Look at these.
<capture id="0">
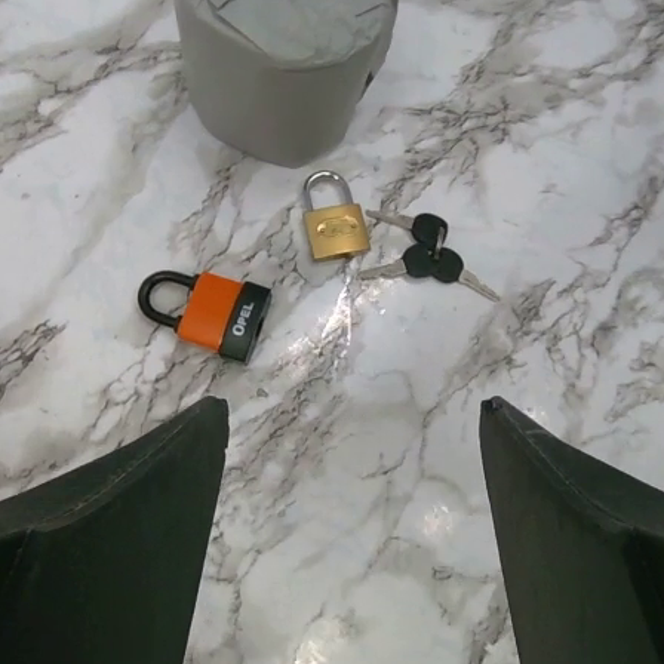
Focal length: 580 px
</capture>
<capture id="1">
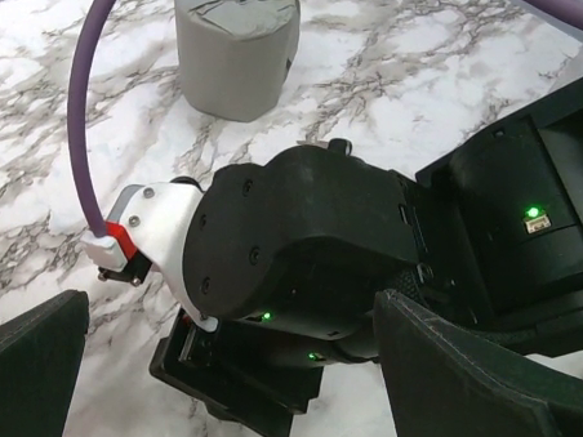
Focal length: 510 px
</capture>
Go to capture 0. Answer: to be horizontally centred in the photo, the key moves left.
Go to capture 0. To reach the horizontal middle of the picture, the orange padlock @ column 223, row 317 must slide right.
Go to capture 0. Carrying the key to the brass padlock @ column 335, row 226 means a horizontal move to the left in the frame.
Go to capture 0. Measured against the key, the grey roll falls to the left in the image.
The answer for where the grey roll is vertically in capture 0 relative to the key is up.
